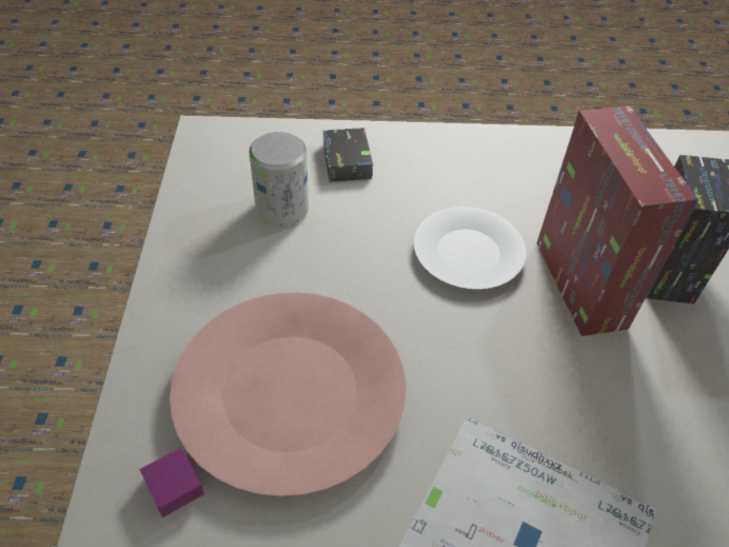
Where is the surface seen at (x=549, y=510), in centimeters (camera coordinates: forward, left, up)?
(70.7, -18.7, -24.0)

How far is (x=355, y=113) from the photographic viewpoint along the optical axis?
8.428 feet

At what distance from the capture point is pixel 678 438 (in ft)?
2.510

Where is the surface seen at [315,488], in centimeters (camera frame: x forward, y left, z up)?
(69.2, 4.9, -21.3)

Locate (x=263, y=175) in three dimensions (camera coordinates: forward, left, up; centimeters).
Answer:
(88.5, 12.8, 12.4)

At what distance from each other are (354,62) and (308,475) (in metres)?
2.326

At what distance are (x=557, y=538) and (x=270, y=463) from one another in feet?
0.974

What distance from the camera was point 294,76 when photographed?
2.710m

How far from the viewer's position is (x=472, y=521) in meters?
0.697

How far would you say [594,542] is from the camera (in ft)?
2.256

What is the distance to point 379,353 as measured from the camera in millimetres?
806

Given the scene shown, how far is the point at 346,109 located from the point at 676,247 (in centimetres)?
190.7

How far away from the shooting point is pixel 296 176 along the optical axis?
0.895 meters

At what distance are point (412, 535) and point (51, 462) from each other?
125.7cm

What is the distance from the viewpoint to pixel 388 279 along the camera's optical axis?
900mm

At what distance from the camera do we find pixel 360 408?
0.769 m

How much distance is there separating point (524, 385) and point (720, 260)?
0.278 meters

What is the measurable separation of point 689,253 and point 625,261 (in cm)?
12.7
